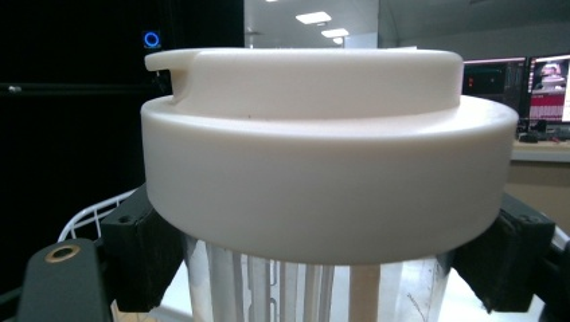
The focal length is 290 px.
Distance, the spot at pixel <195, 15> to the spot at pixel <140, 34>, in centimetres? ~26cm
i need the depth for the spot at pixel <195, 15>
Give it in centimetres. ~132cm
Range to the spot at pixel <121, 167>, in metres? ~1.24m
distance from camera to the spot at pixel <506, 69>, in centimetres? ~162cm
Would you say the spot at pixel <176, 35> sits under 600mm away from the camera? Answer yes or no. no
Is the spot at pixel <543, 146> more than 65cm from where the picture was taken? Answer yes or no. yes
